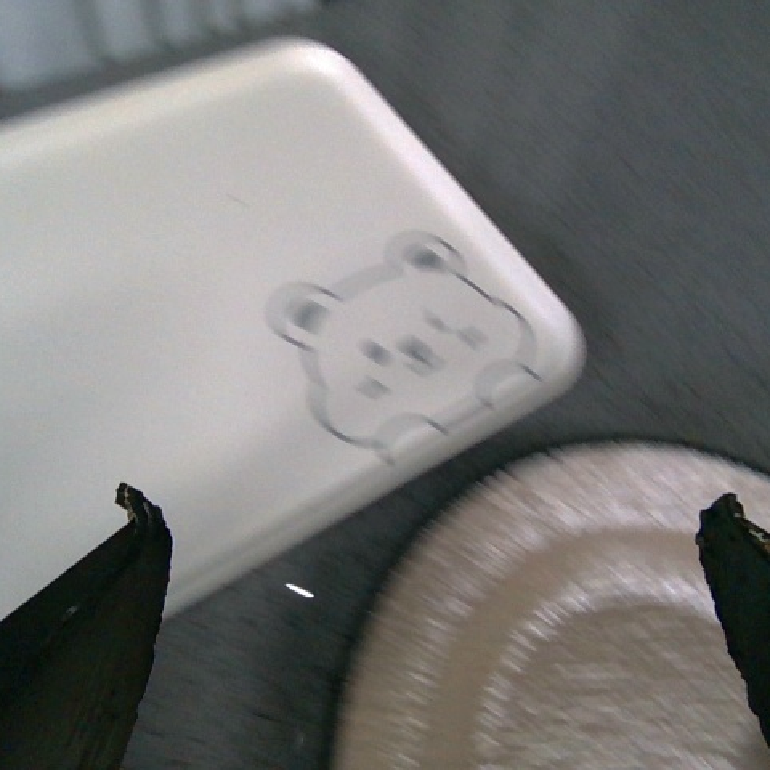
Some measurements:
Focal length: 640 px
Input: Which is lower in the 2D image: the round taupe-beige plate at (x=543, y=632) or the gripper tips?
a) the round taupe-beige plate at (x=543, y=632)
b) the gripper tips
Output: a
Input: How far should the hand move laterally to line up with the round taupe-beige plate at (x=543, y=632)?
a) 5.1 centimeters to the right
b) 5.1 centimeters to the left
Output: a
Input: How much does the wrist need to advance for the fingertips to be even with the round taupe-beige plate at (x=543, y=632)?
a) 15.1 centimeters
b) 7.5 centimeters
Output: b
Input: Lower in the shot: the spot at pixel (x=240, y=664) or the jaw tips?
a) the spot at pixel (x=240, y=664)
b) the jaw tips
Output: a
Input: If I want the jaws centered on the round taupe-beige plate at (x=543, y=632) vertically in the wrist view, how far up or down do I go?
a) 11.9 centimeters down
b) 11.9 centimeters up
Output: a
